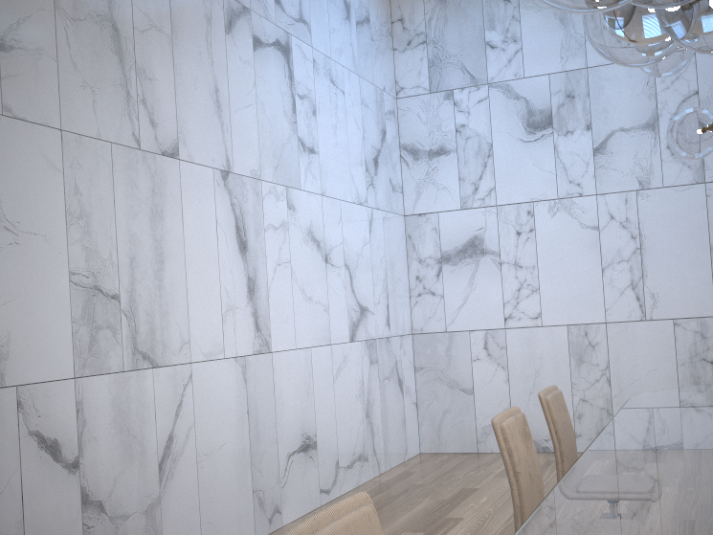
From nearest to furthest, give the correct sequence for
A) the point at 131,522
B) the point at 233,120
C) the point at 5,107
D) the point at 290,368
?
the point at 5,107 → the point at 131,522 → the point at 233,120 → the point at 290,368

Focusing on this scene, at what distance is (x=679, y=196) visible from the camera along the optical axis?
7.87 m

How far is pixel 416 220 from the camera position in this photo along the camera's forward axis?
8909 mm

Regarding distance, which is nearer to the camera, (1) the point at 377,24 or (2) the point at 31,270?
(2) the point at 31,270

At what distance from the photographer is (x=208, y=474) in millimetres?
5282

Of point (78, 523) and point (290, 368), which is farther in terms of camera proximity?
point (290, 368)

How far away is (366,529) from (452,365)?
666 centimetres

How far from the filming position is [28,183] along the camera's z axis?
4143mm

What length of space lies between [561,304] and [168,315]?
449cm

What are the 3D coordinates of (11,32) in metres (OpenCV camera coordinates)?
(-1.63, -1.11, 4.14)

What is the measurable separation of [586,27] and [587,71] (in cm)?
643

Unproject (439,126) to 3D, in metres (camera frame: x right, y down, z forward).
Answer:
(0.87, -1.46, 8.84)

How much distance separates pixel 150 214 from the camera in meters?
4.98

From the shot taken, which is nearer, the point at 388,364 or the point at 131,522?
the point at 131,522

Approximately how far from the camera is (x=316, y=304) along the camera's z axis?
6865 millimetres

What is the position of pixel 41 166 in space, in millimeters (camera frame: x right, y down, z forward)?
(-1529, -492, 4233)

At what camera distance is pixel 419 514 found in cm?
612

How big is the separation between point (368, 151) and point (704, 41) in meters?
6.49

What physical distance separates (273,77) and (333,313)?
6.51 feet

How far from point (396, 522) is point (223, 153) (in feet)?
9.26

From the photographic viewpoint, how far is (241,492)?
561 cm

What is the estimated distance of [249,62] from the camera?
620 centimetres

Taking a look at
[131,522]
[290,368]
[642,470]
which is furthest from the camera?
[290,368]
